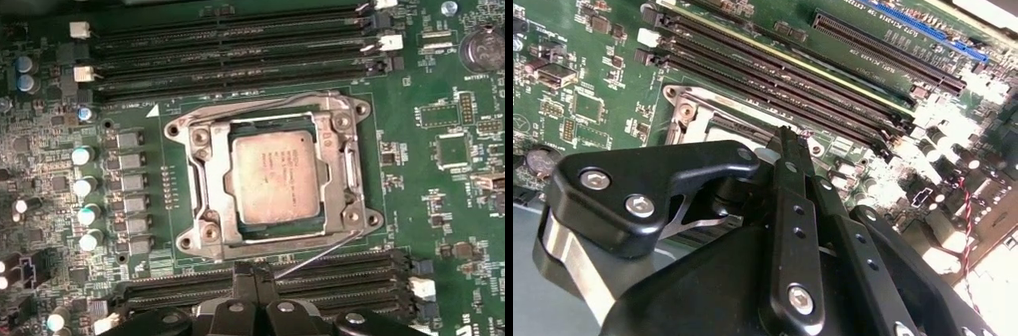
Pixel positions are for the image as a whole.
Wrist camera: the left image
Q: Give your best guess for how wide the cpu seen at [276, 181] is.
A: 42 mm.
